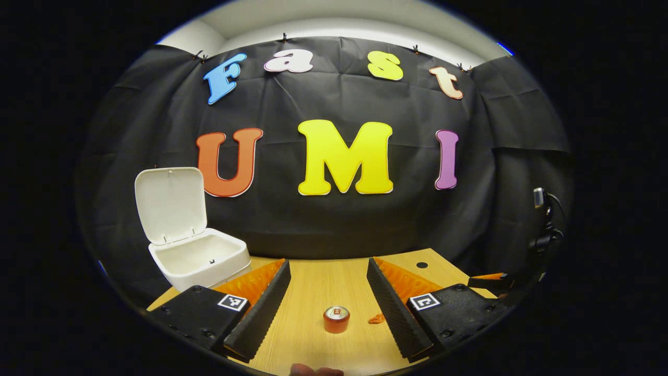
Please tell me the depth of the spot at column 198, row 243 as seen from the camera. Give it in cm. About 29.4 cm.
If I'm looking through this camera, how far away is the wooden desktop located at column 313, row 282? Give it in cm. About 51.0 cm.
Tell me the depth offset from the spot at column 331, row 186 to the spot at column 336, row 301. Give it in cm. About -17.0 cm.
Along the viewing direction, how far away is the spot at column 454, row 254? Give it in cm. About 66.2 cm.
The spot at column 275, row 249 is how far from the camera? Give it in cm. About 61.5 cm.
